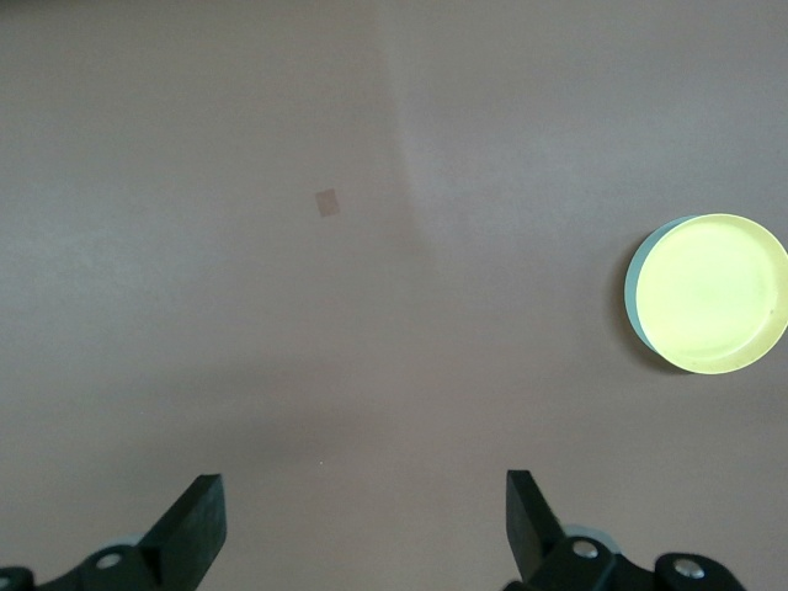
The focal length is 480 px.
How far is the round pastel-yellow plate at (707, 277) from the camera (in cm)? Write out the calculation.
Real span: about 18.8 cm
Edges: (706, 216), (706, 373)
Apparent span = 373 - 216 = 157 px
Depth = focal length * real span / apparent span = 480 * 18.8 / 157 = 57.5 cm
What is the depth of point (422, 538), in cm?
59.7
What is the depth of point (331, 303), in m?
0.57
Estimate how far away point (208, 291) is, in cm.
57.1
